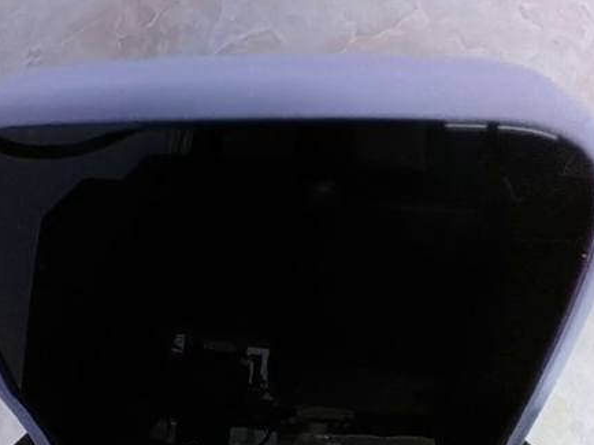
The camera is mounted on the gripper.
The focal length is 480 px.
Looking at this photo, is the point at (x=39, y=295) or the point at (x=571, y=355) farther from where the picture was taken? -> point at (x=571, y=355)
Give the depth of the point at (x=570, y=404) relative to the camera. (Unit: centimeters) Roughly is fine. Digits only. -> 15
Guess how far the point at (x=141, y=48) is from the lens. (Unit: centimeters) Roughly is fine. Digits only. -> 16
